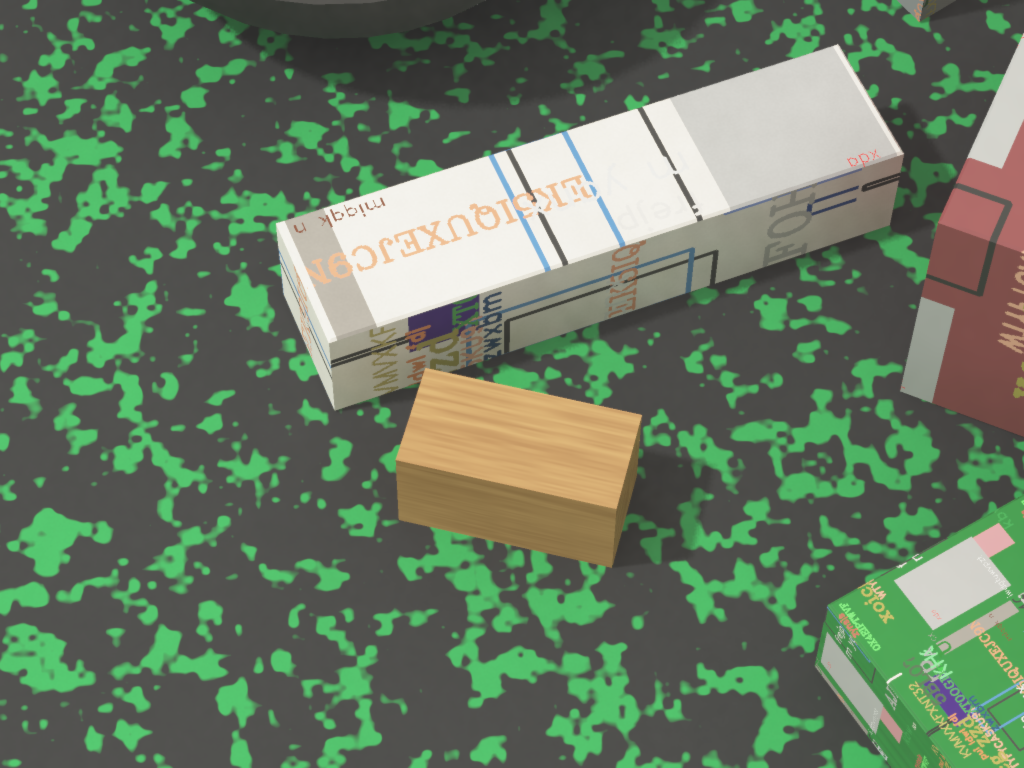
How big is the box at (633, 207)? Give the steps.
Real span ~ 18.2 cm
Opposite edges: (295, 320), (885, 123)
Apparent span = sqrt((885 - 295)**2 + (320 - 123)**2) = 622 px
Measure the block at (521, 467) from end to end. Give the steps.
Real span ~ 6.5 cm
Opposite edges: (402, 440), (631, 492)
Apparent span = sqrt((631 - 402)**2 + (492 - 440)**2) = 235 px
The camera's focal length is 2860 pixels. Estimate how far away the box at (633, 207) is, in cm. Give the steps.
Depth = focal length * real span / apparent span = 2860 * 18.2 / 622 = 83.7 cm
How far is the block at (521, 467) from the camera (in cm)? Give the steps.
Depth = focal length * real span / apparent span = 2860 * 6.5 / 235 = 79.1 cm
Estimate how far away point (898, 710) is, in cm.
74.5
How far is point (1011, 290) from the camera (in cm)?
77.3
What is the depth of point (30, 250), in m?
0.86
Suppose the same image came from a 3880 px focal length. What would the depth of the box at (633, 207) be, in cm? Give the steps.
Depth = focal length * real span / apparent span = 3880 * 18.2 / 622 = 113.5 cm
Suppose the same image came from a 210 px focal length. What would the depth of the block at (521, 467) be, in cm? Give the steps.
Depth = focal length * real span / apparent span = 210 * 6.5 / 235 = 5.8 cm
